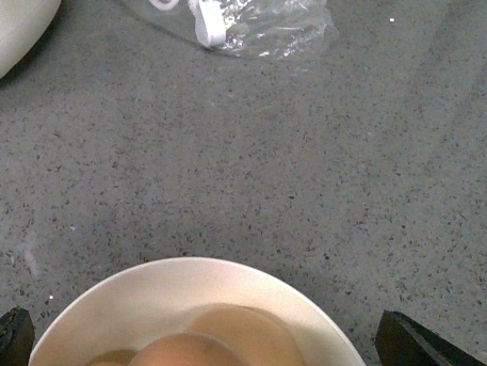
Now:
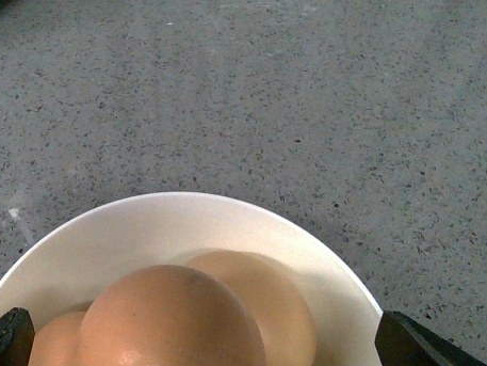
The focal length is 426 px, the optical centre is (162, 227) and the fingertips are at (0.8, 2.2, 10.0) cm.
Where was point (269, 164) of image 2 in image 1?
[266, 220]
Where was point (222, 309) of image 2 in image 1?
out of view
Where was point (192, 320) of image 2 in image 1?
out of view
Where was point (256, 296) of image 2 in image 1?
[258, 349]
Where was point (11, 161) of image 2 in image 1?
[35, 218]
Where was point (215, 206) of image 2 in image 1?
[221, 270]
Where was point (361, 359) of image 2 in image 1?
out of view
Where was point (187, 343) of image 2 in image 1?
out of view
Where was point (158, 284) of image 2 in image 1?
[181, 353]
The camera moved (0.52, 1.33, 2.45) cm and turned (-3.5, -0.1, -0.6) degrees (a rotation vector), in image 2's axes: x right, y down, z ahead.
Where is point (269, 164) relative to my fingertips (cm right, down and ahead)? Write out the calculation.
In image 1: (266, 220)
Lens distortion: small
Without the rotation = (266, 220) rotated by (3.5, 0.1, 0.6) degrees = (267, 195)
Shift in y = 195 - 164 = 31 px
Pixels from centre = 195 - 227 = -32 px
Depth = (focal length * move down - pixels from centre * move ahead) / shift = (426 * 1.33 - (-32) * 2.45) / 31 = (566.58 - (-78.4)) / 31 = 644.98 / 31 = 20.8 cm
Right of the camera = (x - centre x) * depth / focal length = (269 - 162) * 20.8 / 426 = 5.2 cm
Down from the camera = (y - centre y) * depth / focal length = (164 - 227) * 20.8 / 426 = -3.1 cm
From the fingertips = (right, down, depth) - fingertips = (5.2, -3.1, 20.8) - (0.8, 2.2, 10.0) = (4.4, -5.3, 10.8) cm
Between the fingers? no
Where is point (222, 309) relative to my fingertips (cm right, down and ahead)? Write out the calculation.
In image 1: out of view, so can't triangulate
Estimated depth: about 8.6 cm
Right of the camera = (x - centre x) * depth / focal length = (222 - 162) * 8.6 / 426 = 1.2 cm
Down from the camera = (y - centre y) * depth / focal length = (309 - 227) * 8.6 / 426 = 1.7 cm
From the fingertips = (right, down, depth) - fingertips = (1.2, 1.7, 8.6) - (0.8, 2.2, 10.0) = (0.4, -0.5, -1.4) cm
Between the fingers? maybe
